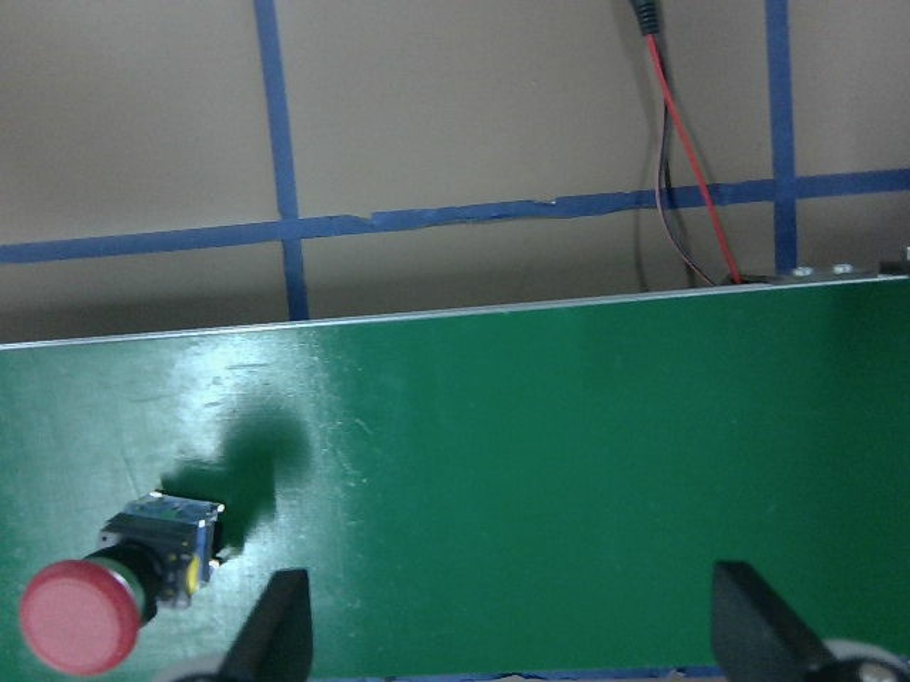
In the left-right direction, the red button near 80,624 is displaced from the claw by 15 centimetres to the left.
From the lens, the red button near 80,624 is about 23 centimetres away.
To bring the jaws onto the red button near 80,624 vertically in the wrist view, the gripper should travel 5 centimetres down.
